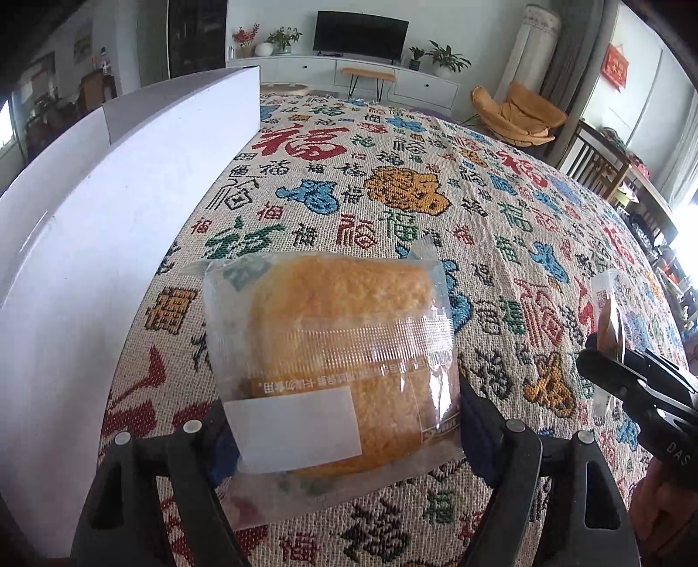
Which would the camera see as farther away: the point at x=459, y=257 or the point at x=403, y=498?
the point at x=459, y=257

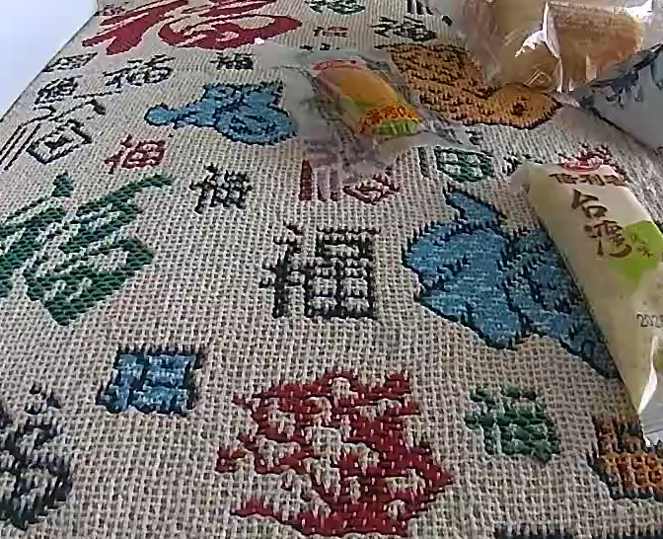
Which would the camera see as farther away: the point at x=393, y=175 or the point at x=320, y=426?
the point at x=393, y=175

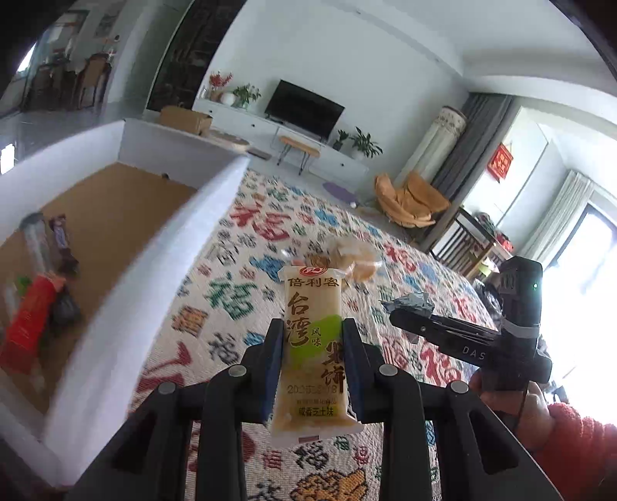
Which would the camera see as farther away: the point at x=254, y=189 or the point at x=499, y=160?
the point at x=499, y=160

